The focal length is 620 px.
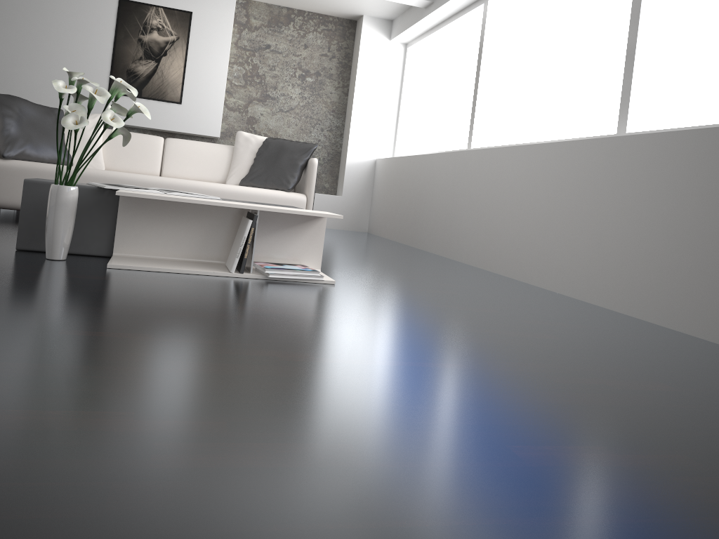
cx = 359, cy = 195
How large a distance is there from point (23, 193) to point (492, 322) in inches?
81.1

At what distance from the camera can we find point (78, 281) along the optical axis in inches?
84.8

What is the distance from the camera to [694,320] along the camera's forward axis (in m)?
2.56

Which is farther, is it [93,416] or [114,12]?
[114,12]

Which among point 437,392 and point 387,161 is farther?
point 387,161

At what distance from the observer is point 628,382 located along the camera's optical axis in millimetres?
1661

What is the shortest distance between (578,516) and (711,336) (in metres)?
1.94

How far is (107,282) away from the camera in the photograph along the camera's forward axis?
2.21 metres

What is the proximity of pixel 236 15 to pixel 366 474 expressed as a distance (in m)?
6.76

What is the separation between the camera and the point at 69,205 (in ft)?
8.39

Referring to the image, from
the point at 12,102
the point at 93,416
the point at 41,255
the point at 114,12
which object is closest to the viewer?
the point at 93,416

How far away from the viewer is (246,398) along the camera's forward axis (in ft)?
3.90

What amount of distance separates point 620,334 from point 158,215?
203cm

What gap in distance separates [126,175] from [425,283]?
2283 millimetres

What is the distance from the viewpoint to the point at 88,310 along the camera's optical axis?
1.75 m

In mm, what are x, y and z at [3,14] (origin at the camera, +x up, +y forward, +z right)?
(1808, 6174, -3559)

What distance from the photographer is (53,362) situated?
1.26 metres

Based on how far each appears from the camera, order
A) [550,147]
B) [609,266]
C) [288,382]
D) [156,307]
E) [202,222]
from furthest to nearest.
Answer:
1. [550,147]
2. [609,266]
3. [202,222]
4. [156,307]
5. [288,382]

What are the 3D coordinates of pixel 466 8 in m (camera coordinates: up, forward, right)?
(1.72, 5.71, 0.99)

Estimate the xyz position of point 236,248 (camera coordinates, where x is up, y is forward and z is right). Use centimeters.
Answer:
(-23, 275, -55)

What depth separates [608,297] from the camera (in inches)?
121

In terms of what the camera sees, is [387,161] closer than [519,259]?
No

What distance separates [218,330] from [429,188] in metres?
4.00
